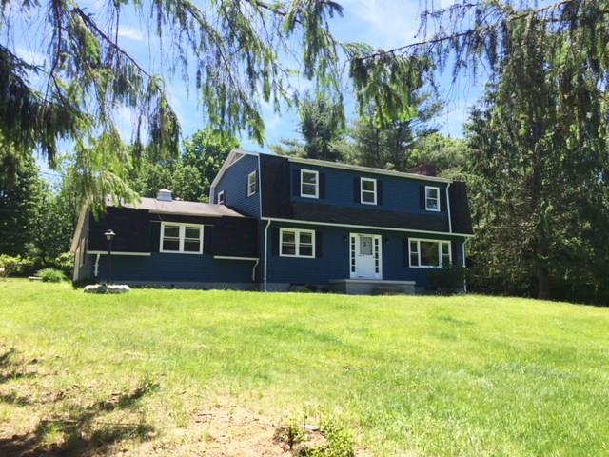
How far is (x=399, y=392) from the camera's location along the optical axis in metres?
4.95

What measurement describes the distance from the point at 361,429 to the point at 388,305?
9.07 metres

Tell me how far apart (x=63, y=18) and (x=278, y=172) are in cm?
1389

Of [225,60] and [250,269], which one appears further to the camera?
[250,269]

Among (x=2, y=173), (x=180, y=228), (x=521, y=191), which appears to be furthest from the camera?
(x=521, y=191)

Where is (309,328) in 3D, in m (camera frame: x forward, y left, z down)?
(8.72, -0.09, 1.72)

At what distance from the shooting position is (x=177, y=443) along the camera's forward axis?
3.53 meters

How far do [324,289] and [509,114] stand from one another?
14.9 meters

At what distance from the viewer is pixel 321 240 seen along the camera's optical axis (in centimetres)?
1964

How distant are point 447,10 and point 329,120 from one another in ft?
5.22

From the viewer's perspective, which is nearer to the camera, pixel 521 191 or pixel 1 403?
pixel 1 403

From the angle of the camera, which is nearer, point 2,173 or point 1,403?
point 1,403

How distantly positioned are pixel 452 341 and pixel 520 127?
3.96 m

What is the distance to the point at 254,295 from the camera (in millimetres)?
13242

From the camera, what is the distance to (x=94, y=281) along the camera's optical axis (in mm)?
16719

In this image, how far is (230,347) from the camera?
22.9ft

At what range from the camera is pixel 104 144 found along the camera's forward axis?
626cm

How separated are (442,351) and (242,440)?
4470mm

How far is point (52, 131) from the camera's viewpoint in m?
5.42

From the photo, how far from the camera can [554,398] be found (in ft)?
16.6

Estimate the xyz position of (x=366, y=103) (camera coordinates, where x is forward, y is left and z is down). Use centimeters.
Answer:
(524, -64, -129)

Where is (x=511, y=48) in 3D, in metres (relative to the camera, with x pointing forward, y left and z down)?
(4.36, -1.77, -1.54)

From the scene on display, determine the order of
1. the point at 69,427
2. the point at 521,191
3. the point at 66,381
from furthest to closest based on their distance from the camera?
the point at 521,191 → the point at 66,381 → the point at 69,427
